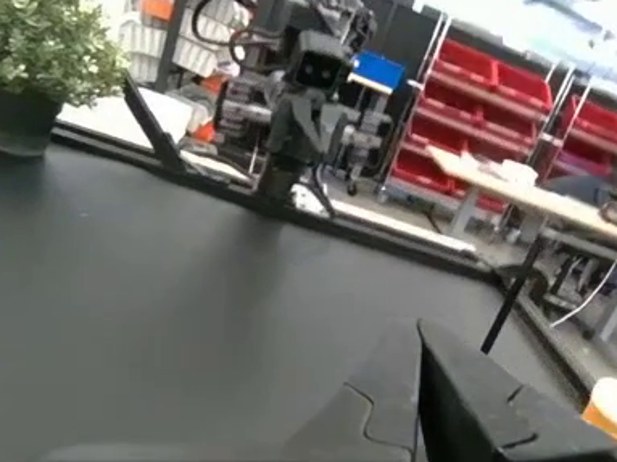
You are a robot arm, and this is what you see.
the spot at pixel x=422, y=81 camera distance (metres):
4.28
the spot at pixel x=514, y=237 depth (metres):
4.51
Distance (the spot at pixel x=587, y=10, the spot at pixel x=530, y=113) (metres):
1.18
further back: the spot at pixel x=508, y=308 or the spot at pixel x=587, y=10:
spot at pixel x=587, y=10
